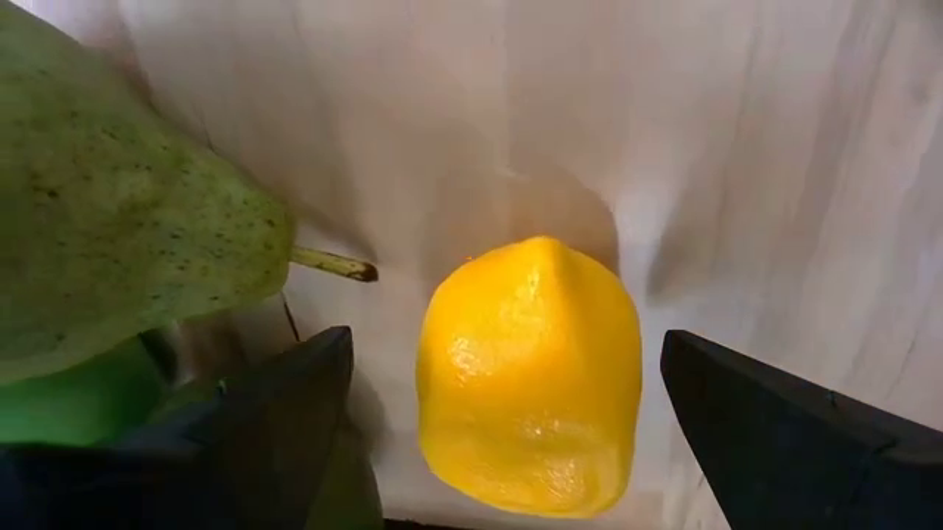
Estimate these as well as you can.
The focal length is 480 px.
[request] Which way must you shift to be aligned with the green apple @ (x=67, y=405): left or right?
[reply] left
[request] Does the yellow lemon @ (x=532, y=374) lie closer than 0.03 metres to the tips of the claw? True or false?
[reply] True
